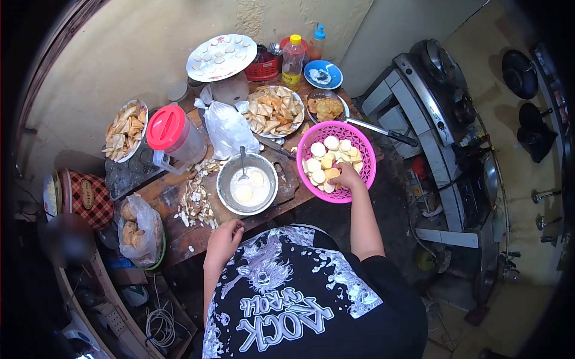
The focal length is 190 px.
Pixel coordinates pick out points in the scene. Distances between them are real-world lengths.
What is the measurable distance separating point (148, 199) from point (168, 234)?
0.171 meters

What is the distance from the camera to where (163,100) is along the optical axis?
580 millimetres

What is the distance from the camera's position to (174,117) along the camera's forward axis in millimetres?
389

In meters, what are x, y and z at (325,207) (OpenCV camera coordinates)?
(0.237, 0.206, 1.404)

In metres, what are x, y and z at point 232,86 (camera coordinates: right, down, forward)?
(-0.203, -0.303, 0.513)

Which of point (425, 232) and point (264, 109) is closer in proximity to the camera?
point (264, 109)

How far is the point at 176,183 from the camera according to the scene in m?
0.583

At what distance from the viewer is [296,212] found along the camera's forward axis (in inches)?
54.21

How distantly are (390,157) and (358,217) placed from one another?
1.321 m

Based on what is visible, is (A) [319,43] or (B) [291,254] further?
(A) [319,43]

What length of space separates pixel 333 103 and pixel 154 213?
699mm

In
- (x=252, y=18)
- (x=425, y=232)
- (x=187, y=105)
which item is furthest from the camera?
(x=425, y=232)

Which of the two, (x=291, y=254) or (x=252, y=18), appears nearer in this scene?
(x=291, y=254)

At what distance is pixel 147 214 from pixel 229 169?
31.0 cm

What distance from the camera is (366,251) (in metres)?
0.382

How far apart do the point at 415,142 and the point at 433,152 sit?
734mm

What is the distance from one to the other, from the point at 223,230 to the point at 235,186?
180 millimetres

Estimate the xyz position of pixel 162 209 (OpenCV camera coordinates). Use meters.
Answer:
(-0.503, 0.108, 0.558)

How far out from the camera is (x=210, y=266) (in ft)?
1.156

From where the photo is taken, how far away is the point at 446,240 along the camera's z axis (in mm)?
1155

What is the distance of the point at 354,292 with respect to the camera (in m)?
0.206

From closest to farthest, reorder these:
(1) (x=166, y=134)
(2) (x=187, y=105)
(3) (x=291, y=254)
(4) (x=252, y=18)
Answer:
(3) (x=291, y=254)
(1) (x=166, y=134)
(4) (x=252, y=18)
(2) (x=187, y=105)

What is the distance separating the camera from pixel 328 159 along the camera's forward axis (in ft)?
2.060
